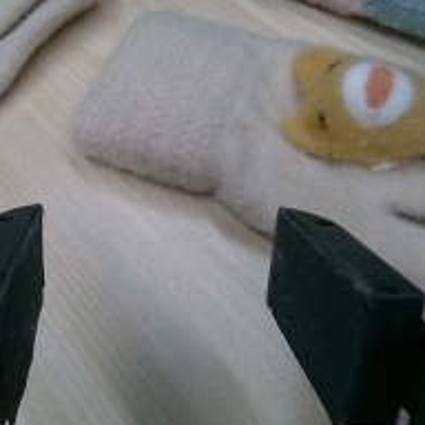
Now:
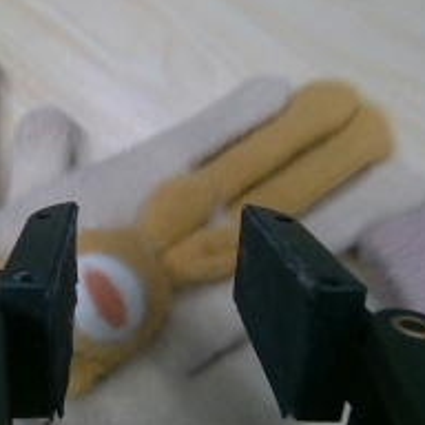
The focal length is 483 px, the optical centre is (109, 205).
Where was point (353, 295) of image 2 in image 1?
on the gripper
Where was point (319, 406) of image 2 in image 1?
on the gripper
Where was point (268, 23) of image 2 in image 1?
hidden
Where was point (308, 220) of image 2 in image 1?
out of view
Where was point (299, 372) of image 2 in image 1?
on the gripper
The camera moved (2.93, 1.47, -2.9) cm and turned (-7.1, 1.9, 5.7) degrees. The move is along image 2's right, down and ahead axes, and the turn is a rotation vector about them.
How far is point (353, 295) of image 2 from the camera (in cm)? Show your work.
Same point in image 1: it moves with the camera, so can't triangulate
Depth: about 6.8 cm
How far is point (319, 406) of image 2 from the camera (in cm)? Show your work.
Same point in image 1: it moves with the camera, so can't triangulate
Depth: about 7.3 cm
